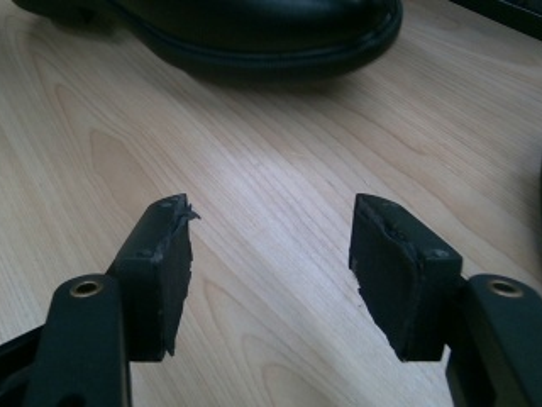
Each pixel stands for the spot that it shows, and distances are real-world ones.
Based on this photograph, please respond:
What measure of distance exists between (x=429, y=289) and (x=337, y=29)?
0.143 metres

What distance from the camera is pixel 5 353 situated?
2.28 inches

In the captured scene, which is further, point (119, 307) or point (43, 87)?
point (43, 87)

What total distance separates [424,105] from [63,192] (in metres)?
0.213

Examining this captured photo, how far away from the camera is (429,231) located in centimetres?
8.3

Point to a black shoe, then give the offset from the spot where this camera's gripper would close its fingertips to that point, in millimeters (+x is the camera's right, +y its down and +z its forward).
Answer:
(239, 27), offset (-15, -94, 70)

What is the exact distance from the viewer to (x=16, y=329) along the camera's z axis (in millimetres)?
168

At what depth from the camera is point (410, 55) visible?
23.6 cm

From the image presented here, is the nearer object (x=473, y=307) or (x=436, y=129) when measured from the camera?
(x=473, y=307)

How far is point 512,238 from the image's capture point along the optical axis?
175 millimetres

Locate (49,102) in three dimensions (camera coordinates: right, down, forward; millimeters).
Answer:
(-153, -70, 242)

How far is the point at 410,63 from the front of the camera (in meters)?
0.232

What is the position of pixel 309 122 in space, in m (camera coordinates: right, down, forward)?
(0.022, -0.047, 0.216)

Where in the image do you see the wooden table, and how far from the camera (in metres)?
(19, 161), 0.219 metres

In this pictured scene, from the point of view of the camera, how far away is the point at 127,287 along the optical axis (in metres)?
0.067

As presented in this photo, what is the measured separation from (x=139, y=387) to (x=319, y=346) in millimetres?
79

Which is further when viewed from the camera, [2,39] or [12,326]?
[2,39]

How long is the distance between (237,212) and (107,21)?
206 mm

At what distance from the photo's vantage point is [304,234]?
0.182 meters
